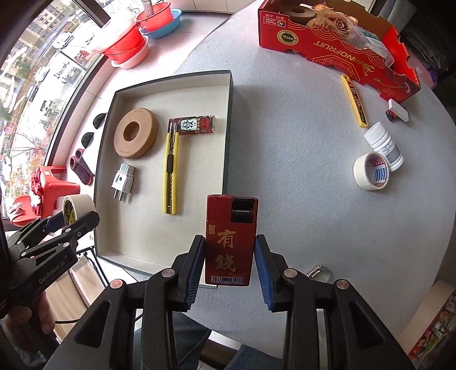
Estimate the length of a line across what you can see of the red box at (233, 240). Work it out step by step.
True span ≈ 3.2 cm
Opposite edges: (205, 239), (254, 242)
Span in pixels = √((254 − 205)² + (242 − 239)²) = 49 px
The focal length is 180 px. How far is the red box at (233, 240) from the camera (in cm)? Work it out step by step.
Depth = focal length × true span / span in pixels = 180 × 3.2 / 49 = 11.8 cm
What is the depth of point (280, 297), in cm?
6.4
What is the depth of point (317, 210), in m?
0.212
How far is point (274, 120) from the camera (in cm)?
22.3
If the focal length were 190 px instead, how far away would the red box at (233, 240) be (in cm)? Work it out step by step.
Depth = focal length × true span / span in pixels = 190 × 3.2 / 49 = 12.4 cm
